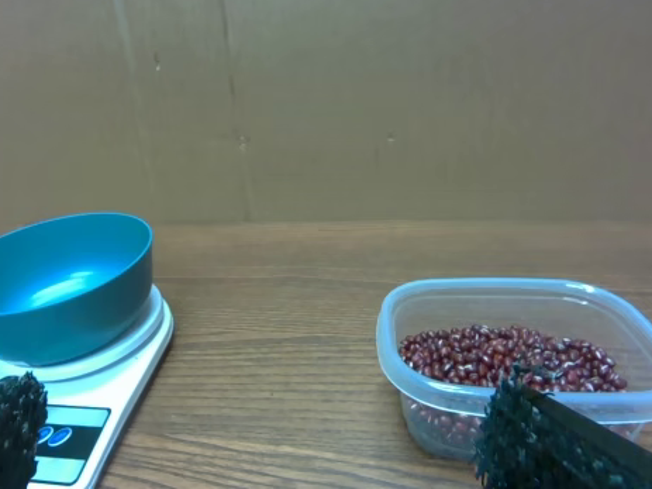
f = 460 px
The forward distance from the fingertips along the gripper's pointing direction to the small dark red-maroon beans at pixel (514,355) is 16.4 centimeters.
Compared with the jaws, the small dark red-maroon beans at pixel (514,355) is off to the right.
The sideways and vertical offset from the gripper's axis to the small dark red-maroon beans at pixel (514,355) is 15.8 centimeters to the right and 12.3 centimeters down.
